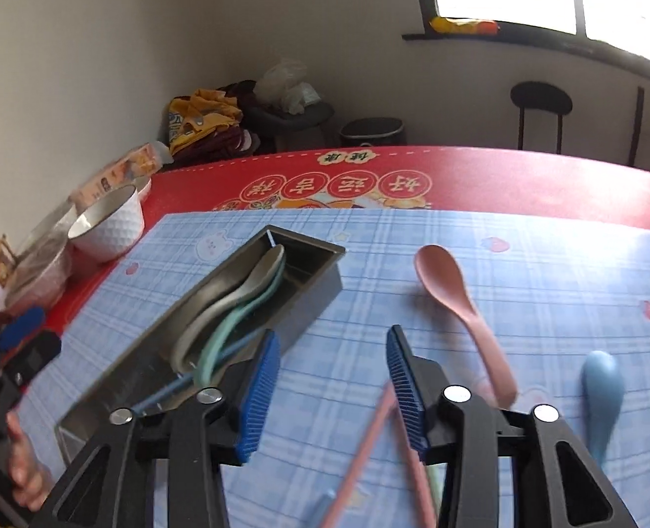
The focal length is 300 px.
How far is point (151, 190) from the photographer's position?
609mm

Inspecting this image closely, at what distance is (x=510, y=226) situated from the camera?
0.28 meters

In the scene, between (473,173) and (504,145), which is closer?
(473,173)

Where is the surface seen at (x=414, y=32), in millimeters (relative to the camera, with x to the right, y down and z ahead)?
(320, -842, 842)

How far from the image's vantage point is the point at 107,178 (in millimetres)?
598

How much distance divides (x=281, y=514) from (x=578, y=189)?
0.48 m

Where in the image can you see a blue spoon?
(600, 391)

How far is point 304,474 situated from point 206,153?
2.653ft

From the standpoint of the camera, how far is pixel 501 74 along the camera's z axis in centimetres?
82.5

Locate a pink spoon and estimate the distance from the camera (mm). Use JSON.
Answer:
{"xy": [455, 298], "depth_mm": 218}

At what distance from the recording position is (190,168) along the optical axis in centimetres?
65.2

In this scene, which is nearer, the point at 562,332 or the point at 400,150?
the point at 562,332

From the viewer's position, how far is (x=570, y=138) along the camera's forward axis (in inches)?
33.48

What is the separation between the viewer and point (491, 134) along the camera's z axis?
3.255 ft

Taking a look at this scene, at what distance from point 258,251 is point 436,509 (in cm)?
25.6

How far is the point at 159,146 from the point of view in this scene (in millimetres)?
721

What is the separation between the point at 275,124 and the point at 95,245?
72.5 cm

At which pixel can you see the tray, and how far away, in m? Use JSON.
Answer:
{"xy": [306, 298], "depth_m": 0.225}

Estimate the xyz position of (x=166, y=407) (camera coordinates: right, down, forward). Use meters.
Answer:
(-0.128, 0.115, 0.203)

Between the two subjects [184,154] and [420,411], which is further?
[184,154]
